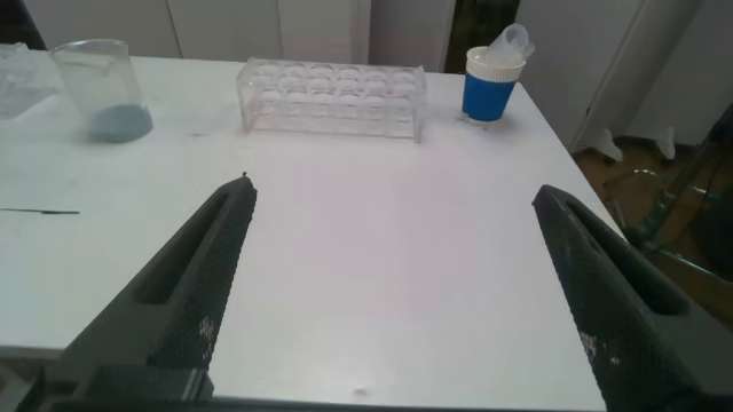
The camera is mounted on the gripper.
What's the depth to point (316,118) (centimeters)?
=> about 51.3 centimeters
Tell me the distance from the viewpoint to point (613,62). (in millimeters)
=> about 1406 millimeters
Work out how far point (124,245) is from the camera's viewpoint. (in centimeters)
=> about 34.7 centimeters
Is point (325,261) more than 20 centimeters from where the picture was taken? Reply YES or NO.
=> YES
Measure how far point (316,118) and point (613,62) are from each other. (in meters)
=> about 1.423 meters
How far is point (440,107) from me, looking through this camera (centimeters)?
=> about 57.6 centimeters
